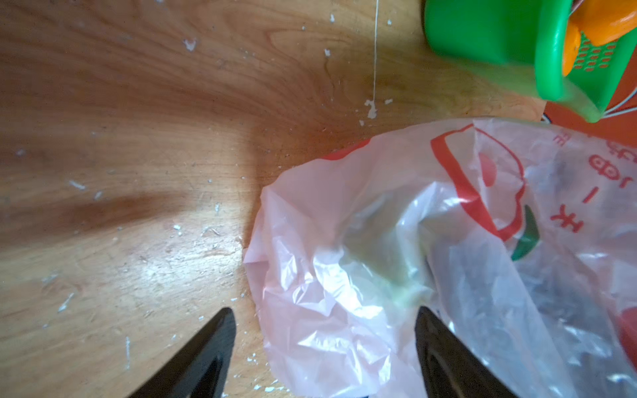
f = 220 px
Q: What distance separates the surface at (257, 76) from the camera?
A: 4.9 in
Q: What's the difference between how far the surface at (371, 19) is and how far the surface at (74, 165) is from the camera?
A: 2.6 in
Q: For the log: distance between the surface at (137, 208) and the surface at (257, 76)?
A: 3.5 in
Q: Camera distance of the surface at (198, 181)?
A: 4.8 in
